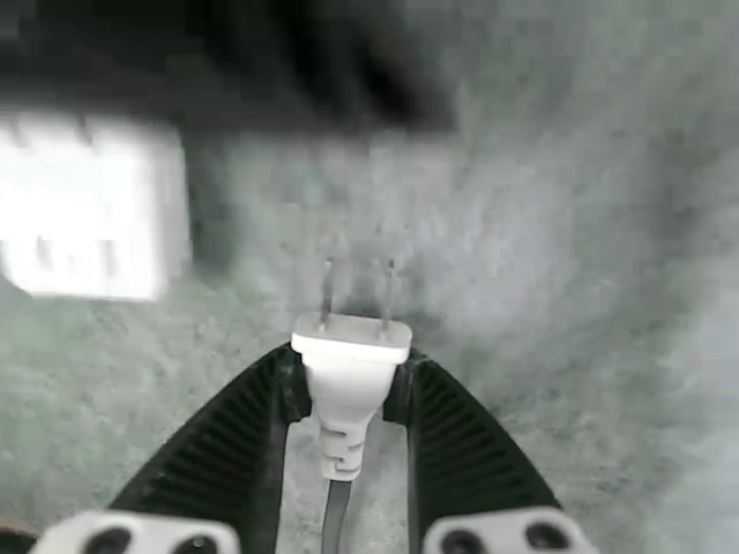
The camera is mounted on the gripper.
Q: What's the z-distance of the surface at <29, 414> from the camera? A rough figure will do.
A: about 15cm
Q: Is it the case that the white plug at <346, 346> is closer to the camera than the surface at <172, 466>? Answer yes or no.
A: no
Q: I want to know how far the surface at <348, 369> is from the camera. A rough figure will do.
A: about 12cm
